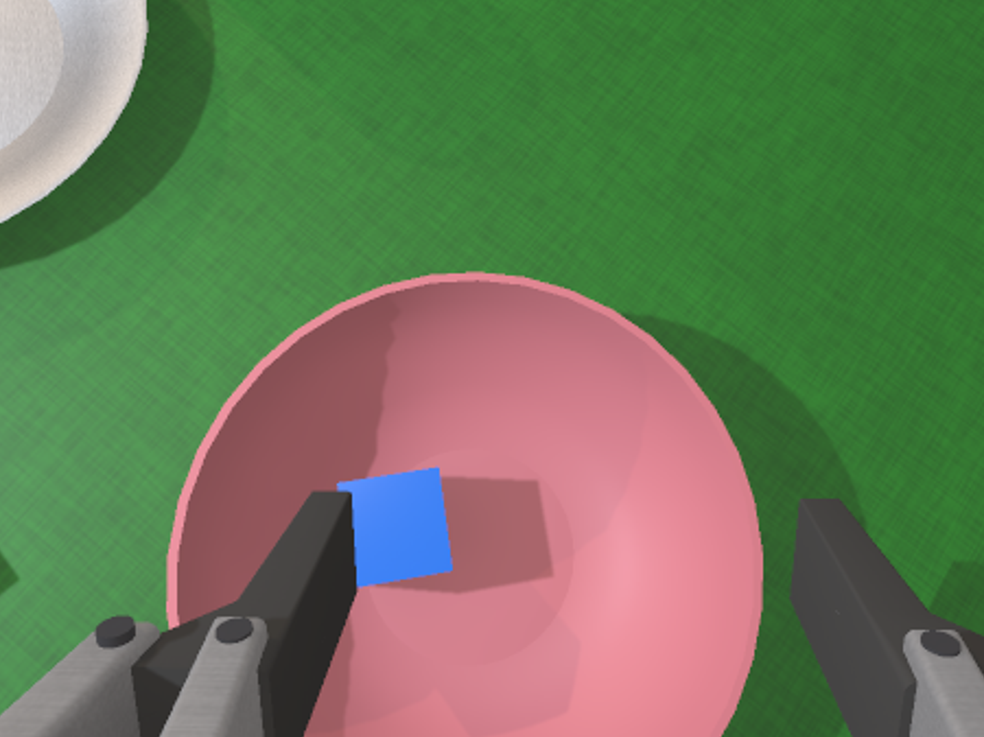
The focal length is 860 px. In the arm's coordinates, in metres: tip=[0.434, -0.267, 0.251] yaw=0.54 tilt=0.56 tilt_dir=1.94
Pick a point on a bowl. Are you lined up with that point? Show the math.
Bowl: at (552, 554)
Where the gripper would land: (508, 550)
Error right in the image ≈ 0.017 m
Error up in the image ≈ -0.001 m
Image right, in the arm's axes = (cos(yaw), sin(yaw)) = (cos(0.54), sin(0.54)) = (0.858, 0.514)
Image up, in the arm's axes = (-sin(yaw), cos(yaw)) = (-0.514, 0.858)
Move = error right × image right + error up × image up = 0.017 × (0.858, 0.514) + (-0.001) × (-0.514, 0.858) = (0.015, 0.008) m
New position = tip + move = (0.434, -0.267) + (0.015, 0.008) = (0.449, -0.259) m
Distance to move = √(0.015² + 0.008²) = 0.017 m
Lined up (within 0.02 m)? 0.017 < 0.02, so yes
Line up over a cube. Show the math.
Cube: at (399, 525)
Where the gripper would land: (508, 550)
Error right in the image ≈ -0.038 m
Error up in the image ≈ 0.008 m
Image right, in the arm's axes = (cos(yaw), sin(yaw)) = (cos(0.54), sin(0.54)) = (0.858, 0.514)
Image up, in the arm's axes = (-sin(yaw), cos(yaw)) = (-0.514, 0.858)
Move = error right × image right + error up × image up = -0.038 × (0.858, 0.514) + 0.008 × (-0.514, 0.858) = (-0.037, -0.013) m
New position = tip + move = (0.434, -0.267) + (-0.037, -0.013) = (0.397, -0.280) m
Distance to move = √((-0.037)² + (-0.013)²) = 0.039 m
Lined up before the move (within 0.02 m)? 0.039 ≥ 0.02, so no
